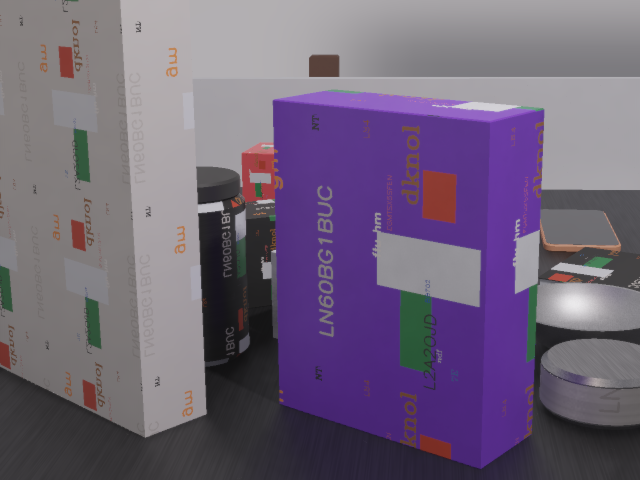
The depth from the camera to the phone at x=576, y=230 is one hundred nineteen centimetres.
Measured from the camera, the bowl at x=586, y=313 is ninety-one centimetres away.
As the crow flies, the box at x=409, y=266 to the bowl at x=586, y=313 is thirty centimetres.
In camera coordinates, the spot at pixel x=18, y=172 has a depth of seventy-seven centimetres.
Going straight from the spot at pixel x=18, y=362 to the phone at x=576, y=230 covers sixty-three centimetres.
